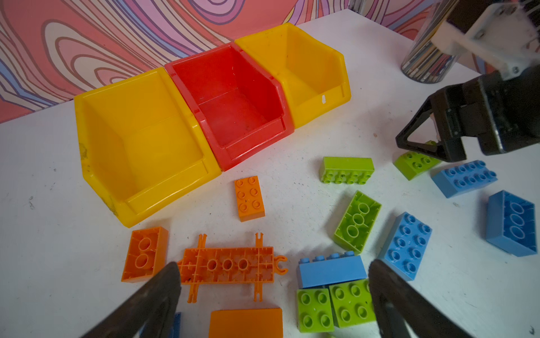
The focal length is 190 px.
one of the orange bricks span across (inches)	1.3
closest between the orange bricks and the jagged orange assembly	jagged orange assembly
